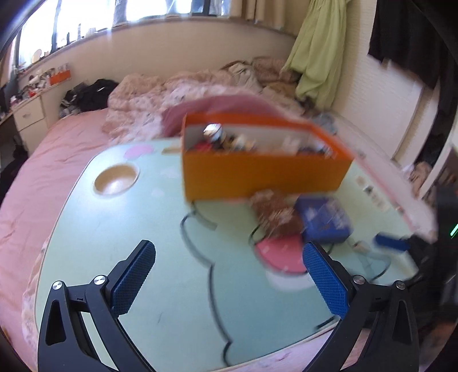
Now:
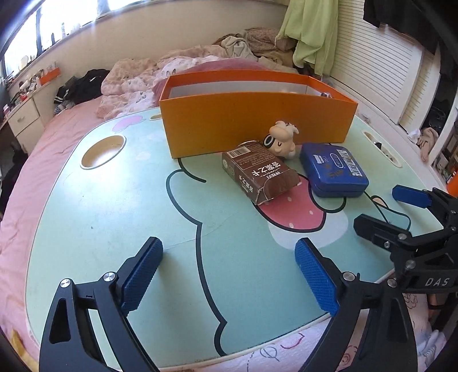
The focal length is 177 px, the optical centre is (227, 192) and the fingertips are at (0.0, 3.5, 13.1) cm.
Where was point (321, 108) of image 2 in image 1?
[318, 163]
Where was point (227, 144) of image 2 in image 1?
[236, 193]
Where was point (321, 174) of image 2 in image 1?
[312, 225]
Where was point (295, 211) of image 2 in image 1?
[290, 257]
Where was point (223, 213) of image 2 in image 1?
[231, 258]
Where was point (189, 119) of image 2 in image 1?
[205, 170]
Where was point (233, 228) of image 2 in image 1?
[239, 270]
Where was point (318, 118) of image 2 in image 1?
[315, 172]
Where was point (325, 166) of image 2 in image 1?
[316, 218]
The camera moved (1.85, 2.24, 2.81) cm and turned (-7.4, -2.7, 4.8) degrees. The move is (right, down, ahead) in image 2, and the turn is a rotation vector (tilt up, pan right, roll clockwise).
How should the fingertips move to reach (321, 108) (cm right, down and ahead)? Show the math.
Match in image 1: (318, 163)
Lens distortion: too large to triangulate
Estimated depth ≈ 16.6 cm
Right of the camera ≈ 10.8 cm
Down from the camera ≈ -9.8 cm
Offset = (right, down, depth) - fingertips = (10.8, -9.8, 16.6) - (0.0, 3.5, 13.1) = (10.8, -13.3, 3.5) cm
If I closed now, would that point be between the fingertips? no
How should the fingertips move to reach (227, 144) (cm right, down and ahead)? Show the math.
Match in image 1: (236, 193)
Lens distortion: small
Corrected for the turn = (236, 193) rotated by (7.4, 2.7, -4.8) degrees = (244, 169)
Disparity in y = 169 - 144 = 25 px
Pixels from centre = 169 - 192 = -23 px
Depth = (focal length · move down - pixels from centre · move ahead) / disparity = (177 · 2.24 - (-23) · 2.81) / 25 = (396.48 - (-64.63)) / 25 = 461.11 / 25 = 18.4 cm
Right of the camera = (x - centre x) · depth / focal length = (227 - 227) · 18.4 / 177 = 0.0 cm
Down from the camera = (y - centre y) · depth / focal length = (144 - 192) · 18.4 / 177 = -5.0 cm
Offset = (right, down, depth) - fingertips = (0.0, -5.0, 18.4) - (0.0, 3.5, 13.1) = (0.0, -8.5, 5.3) cm
If I closed now, would that point be between the fingertips? no
